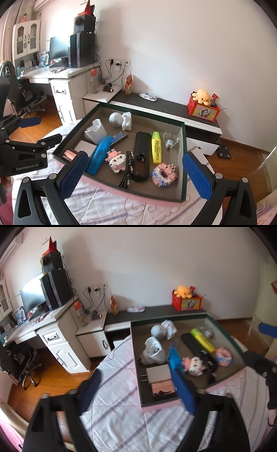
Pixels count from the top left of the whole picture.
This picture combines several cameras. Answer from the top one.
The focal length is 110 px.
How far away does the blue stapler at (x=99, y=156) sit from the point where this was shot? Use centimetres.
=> 23.0cm
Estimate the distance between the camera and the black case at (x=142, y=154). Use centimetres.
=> 26.0cm
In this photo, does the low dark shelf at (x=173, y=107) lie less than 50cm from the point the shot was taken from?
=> No
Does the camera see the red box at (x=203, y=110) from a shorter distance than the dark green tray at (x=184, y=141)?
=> No
